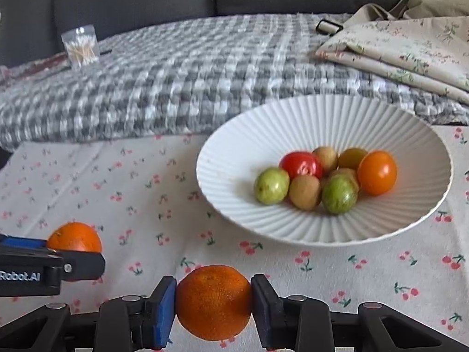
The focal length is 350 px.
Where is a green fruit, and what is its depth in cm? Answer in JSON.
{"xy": [271, 186], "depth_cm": 25.5}
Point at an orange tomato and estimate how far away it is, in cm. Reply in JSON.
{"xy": [377, 169], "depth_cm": 24.7}
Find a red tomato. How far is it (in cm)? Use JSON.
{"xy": [297, 163], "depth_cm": 27.8}
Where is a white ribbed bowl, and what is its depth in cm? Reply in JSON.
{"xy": [253, 142], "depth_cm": 33.4}
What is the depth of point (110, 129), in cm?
45.2
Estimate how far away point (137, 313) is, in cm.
9.6
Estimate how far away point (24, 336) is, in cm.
7.3
